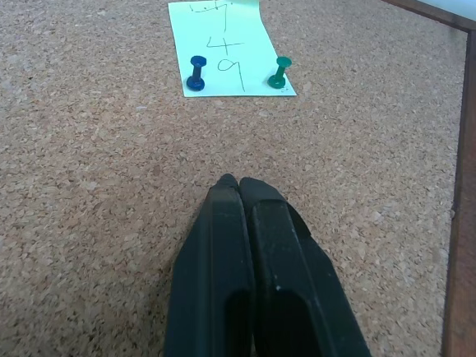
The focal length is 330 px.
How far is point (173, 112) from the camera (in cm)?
12.9
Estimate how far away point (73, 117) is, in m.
0.119
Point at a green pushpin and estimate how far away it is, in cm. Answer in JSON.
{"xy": [277, 81], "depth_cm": 14.9}
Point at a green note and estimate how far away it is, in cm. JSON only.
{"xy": [223, 31], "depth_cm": 17.3}
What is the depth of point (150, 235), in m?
0.095
